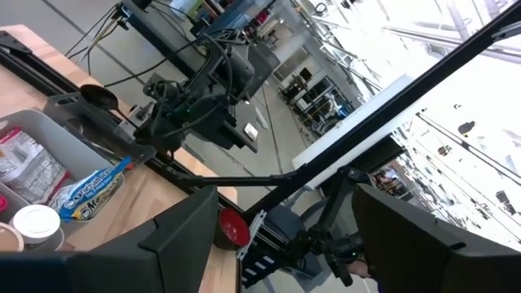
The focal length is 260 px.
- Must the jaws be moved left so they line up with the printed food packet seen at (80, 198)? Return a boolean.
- True
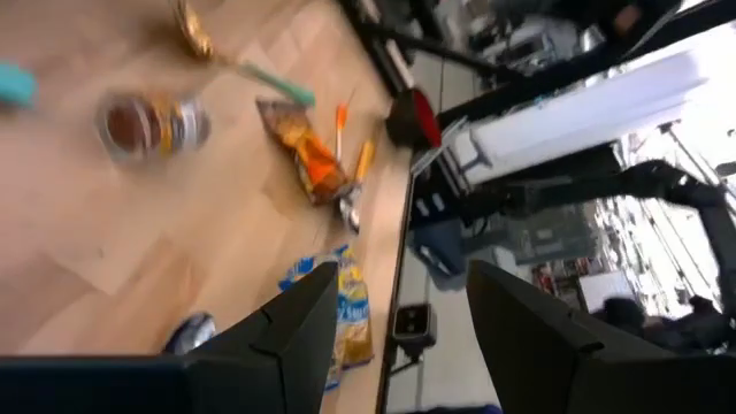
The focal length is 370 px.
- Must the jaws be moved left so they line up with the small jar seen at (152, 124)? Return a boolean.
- True
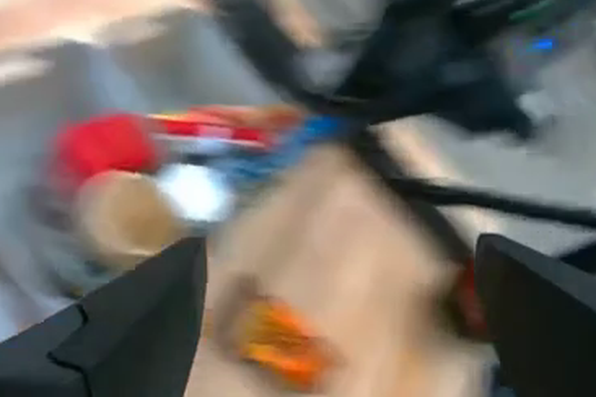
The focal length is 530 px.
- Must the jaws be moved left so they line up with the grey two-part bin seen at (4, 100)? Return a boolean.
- True
